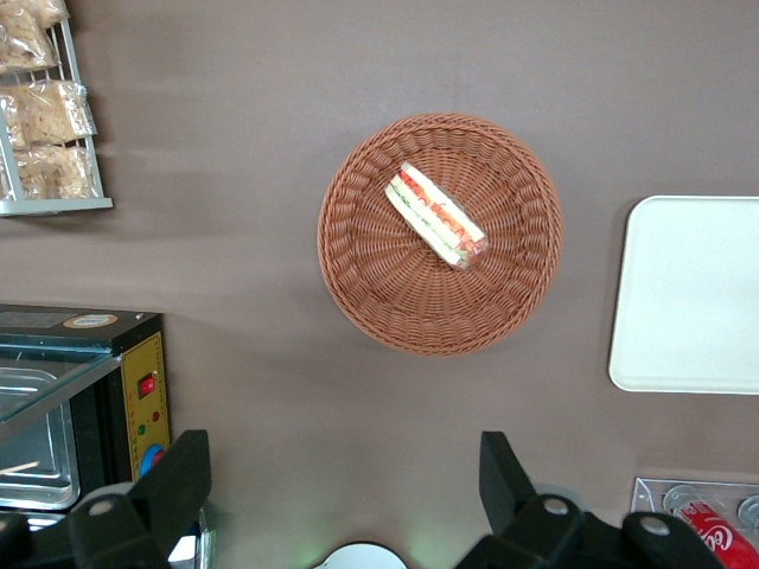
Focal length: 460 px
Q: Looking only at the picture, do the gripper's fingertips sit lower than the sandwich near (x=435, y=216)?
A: Yes.
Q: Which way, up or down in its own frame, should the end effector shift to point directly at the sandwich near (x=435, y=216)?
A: The gripper should go up.
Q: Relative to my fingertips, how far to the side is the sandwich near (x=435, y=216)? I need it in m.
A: 0.073 meters right, roughly.
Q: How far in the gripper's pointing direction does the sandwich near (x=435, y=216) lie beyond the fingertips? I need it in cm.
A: That'd be 36.0 centimeters.
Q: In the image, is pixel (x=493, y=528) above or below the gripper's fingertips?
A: In the image, pixel (x=493, y=528) is below the gripper's fingertips.
